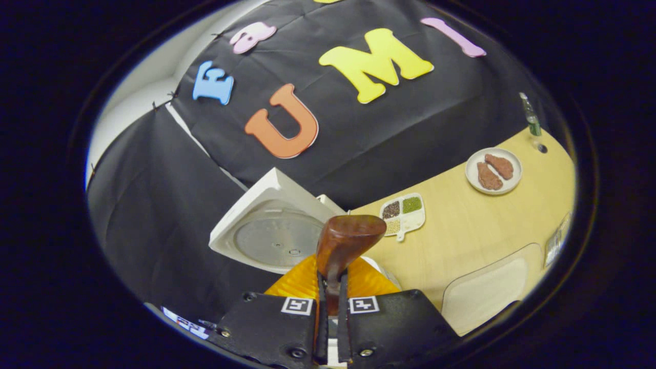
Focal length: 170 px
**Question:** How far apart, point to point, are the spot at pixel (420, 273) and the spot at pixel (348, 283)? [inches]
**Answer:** 14.3

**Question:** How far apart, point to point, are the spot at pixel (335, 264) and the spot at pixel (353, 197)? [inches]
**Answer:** 26.9

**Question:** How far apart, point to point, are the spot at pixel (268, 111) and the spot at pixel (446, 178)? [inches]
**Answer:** 30.1

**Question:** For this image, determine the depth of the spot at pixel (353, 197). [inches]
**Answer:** 29.9

